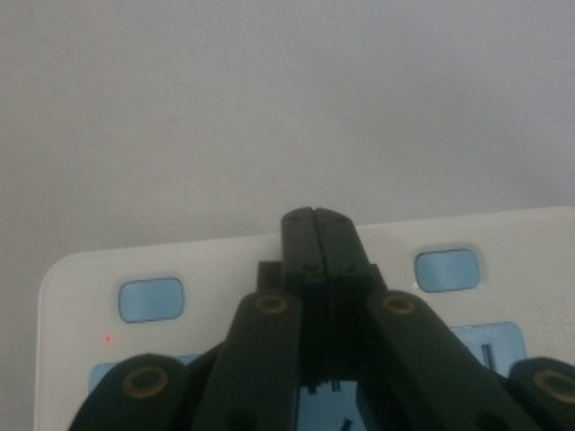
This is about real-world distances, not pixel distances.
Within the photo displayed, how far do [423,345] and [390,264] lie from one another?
5.0cm

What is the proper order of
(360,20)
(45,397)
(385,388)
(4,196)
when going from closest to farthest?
(385,388)
(45,397)
(4,196)
(360,20)

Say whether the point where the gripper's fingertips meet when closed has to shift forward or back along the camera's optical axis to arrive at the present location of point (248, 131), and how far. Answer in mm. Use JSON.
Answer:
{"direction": "forward", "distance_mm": 36}

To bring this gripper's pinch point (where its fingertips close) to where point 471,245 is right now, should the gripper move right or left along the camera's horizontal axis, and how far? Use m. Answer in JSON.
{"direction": "right", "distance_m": 0.047}

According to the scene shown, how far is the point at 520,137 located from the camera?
15.2cm

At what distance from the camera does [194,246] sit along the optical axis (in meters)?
0.110

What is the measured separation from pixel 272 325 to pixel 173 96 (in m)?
0.114

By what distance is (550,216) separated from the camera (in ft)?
0.379

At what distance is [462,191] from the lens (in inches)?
5.79

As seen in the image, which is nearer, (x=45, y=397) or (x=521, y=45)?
(x=45, y=397)

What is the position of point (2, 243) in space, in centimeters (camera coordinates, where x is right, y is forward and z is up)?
(-10.3, 13.6, -1.0)

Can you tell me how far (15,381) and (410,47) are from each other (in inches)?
7.50

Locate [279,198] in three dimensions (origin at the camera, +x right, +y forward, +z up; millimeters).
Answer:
(-3, 144, 6)

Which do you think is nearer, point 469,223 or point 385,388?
point 385,388

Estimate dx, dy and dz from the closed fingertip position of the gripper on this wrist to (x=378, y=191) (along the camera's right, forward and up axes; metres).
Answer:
(0.028, 0.033, 0.018)

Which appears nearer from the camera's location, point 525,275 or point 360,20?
point 525,275

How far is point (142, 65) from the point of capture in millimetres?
153

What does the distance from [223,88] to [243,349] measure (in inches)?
4.59

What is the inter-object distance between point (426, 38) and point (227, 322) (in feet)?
0.447

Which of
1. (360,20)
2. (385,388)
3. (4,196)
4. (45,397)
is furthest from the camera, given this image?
(360,20)

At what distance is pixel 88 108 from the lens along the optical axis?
148 mm

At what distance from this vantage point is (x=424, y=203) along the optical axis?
14.6 cm

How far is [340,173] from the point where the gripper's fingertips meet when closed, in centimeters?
4.4

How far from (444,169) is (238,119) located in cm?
8.1

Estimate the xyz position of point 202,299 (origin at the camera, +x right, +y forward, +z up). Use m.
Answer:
(-0.024, 0.107, -0.023)

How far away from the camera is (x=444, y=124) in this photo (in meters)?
0.152

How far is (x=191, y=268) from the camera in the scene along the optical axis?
0.109 metres
